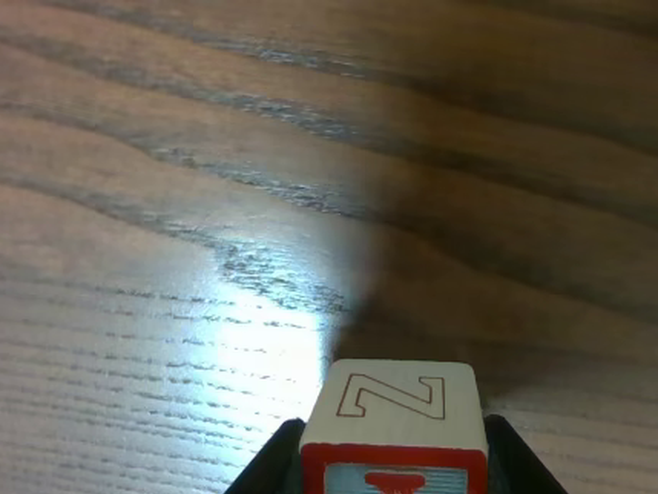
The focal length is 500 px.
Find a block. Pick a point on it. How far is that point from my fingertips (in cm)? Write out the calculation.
Where the fingertips would meet: pixel (383, 456), depth ≈ 9.5 cm
Block: pixel (394, 445), depth ≈ 7.5 cm
Forward = object depth − fingertip depth = 7.5 − 9.5 = -2.0 cm
Right of the fingertips ≈ 0.2 cm
Down from the fingertips ≈ -0.9 cm
Distance = √(forward² + right² + down²) = √((-2.0)² + 0.2² + (-0.9)²) = 2.2 cm
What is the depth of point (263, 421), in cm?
11.3
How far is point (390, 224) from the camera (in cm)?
9.6
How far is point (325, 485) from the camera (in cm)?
7.7
